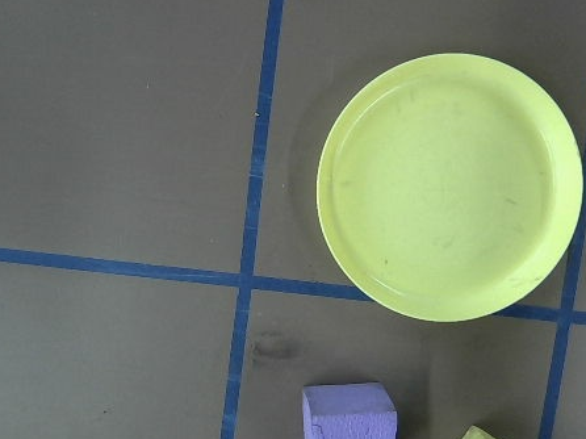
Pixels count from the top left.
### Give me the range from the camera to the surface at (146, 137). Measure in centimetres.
43.4 cm.

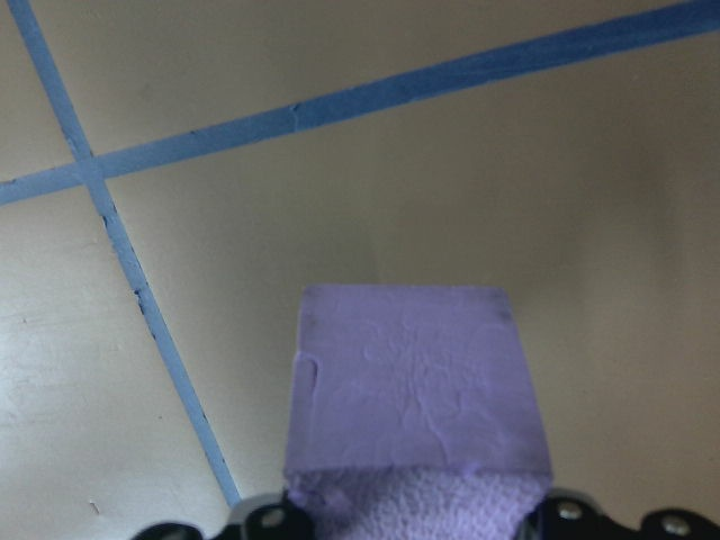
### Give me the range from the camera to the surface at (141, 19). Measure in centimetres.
19.5 cm.

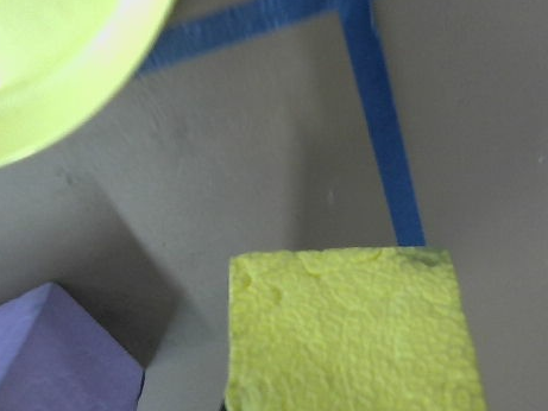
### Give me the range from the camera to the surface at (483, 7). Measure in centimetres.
15.7 cm.

